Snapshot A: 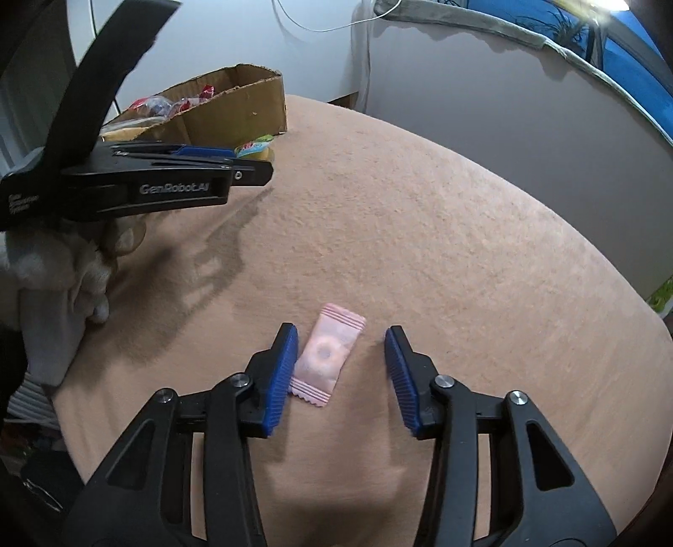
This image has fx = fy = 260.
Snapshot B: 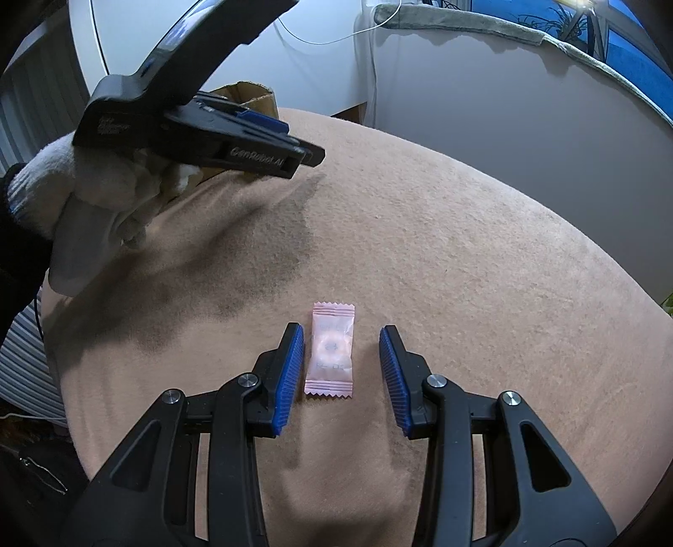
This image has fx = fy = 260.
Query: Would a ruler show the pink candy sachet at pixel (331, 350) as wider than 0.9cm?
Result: yes
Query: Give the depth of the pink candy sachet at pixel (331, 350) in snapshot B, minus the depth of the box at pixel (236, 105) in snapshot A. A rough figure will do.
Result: -6cm
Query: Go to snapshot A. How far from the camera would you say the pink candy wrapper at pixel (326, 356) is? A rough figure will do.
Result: 11cm
